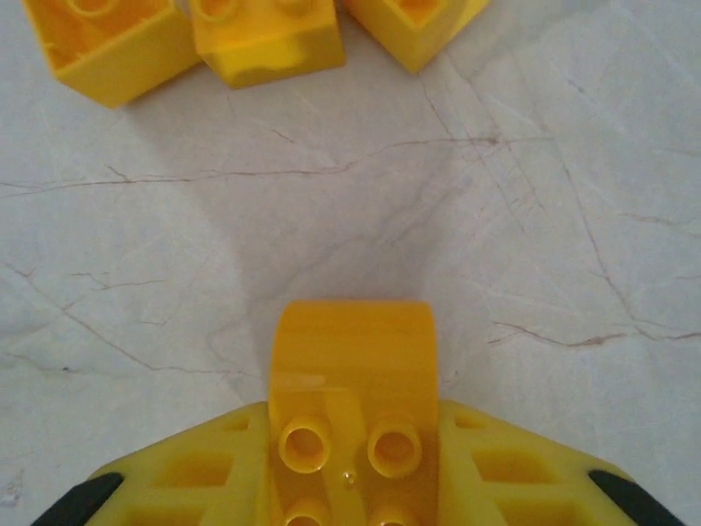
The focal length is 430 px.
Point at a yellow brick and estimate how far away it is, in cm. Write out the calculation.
Location: (254, 41)
Endpoints: (196, 43), (341, 43)
Apparent span = 341 − 196 = 145 px
Physical span ≈ 3.2 cm
Distance = focal length × physical span ÷ apparent span = 430 × 3.2 ÷ 145 = 9.5 cm
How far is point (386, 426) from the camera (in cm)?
7.3
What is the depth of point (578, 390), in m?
0.10
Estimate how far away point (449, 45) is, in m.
0.11
